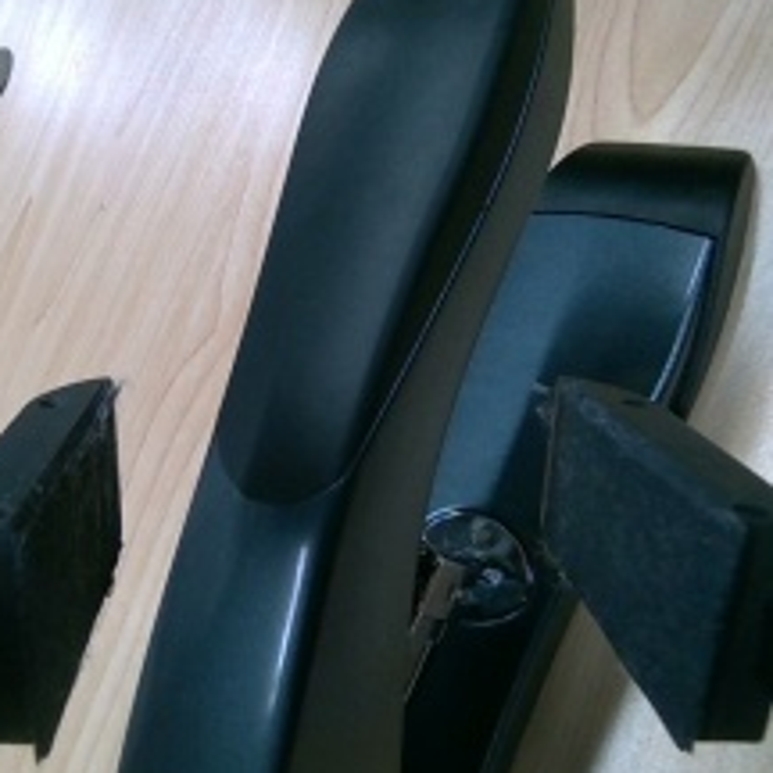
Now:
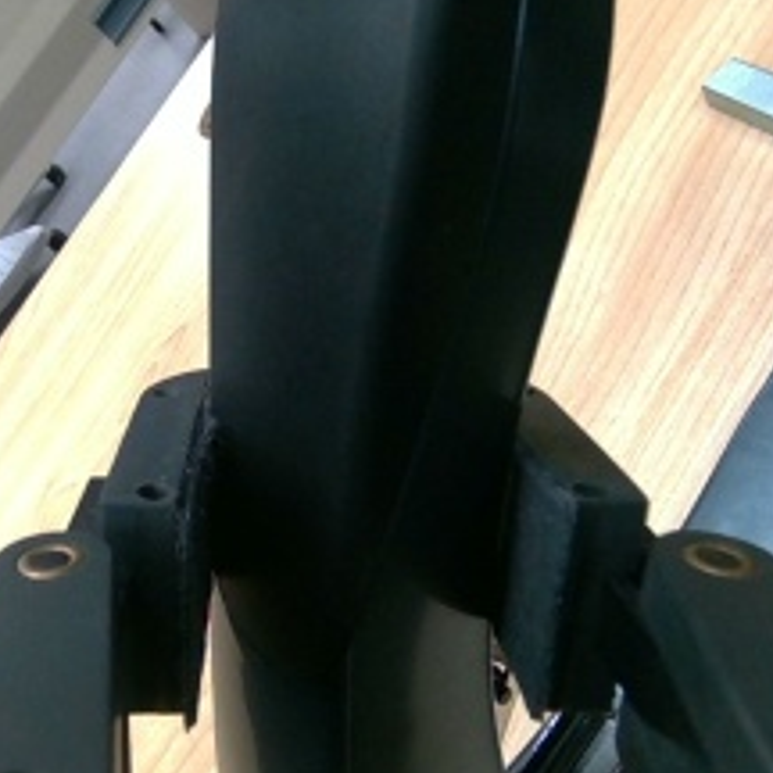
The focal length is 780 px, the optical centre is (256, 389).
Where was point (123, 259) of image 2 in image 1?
out of view
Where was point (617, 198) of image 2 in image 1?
hidden
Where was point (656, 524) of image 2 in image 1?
hidden
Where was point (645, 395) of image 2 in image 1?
hidden
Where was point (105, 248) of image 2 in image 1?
out of view
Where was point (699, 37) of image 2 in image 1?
out of view
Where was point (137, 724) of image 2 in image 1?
out of view
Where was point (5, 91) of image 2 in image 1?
out of view
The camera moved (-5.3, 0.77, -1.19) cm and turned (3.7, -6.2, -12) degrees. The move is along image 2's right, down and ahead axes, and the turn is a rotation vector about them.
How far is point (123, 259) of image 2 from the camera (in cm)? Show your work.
Match in image 1: out of view, so can't triangulate
Depth: about 48.2 cm
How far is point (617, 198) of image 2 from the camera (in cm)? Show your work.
Match in image 1: hidden, so can't triangulate
Depth: about 27.0 cm
